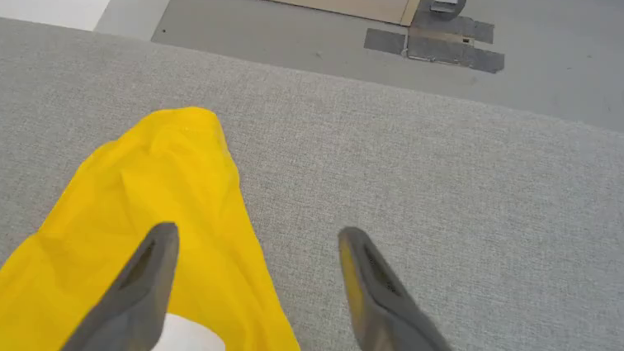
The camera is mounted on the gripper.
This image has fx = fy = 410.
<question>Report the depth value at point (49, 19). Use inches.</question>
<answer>approx. 23.0 inches</answer>
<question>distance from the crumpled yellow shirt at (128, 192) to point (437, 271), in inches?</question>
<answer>approx. 7.1 inches</answer>
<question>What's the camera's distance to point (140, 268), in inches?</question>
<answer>approx. 3.4 inches</answer>
